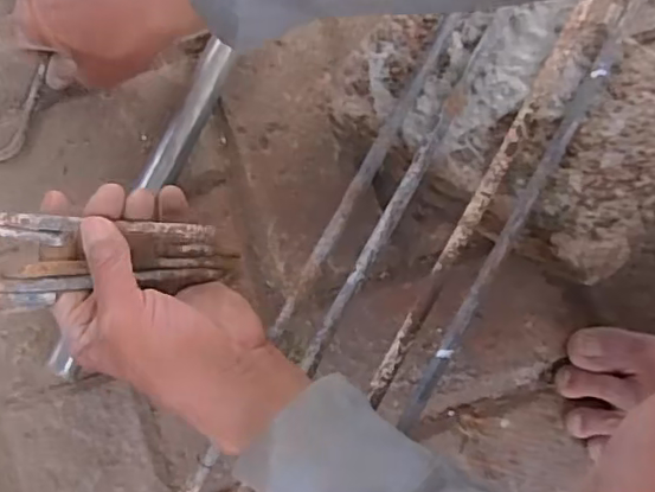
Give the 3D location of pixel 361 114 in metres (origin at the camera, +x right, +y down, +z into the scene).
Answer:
(0.020, -0.084, 0.439)

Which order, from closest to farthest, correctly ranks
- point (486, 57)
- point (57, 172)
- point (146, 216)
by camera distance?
point (146, 216)
point (486, 57)
point (57, 172)

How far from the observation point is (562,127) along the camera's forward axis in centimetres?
44.6

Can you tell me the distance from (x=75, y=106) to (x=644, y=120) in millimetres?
391

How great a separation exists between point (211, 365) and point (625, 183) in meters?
0.281

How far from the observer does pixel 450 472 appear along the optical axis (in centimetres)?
35.7

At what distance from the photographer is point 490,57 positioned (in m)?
0.452

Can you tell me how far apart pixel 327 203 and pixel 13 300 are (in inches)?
9.21

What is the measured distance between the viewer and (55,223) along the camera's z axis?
366mm

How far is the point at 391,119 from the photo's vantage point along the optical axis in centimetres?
43.7

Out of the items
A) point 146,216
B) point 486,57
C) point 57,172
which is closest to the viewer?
point 146,216

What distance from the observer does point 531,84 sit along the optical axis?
44.7 cm

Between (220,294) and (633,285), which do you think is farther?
(633,285)

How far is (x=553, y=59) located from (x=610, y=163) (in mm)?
73

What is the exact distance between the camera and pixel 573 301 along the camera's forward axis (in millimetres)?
516

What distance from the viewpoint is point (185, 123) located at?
1.576ft

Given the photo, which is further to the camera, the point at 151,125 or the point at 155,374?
the point at 151,125

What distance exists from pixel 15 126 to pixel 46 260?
0.564 ft

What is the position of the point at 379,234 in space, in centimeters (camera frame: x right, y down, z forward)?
(2.9, -0.7, 41.5)

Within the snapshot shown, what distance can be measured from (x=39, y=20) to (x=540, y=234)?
1.128ft

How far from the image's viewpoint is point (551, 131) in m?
0.449

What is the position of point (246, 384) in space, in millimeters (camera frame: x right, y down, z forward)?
(-43, 72, 358)
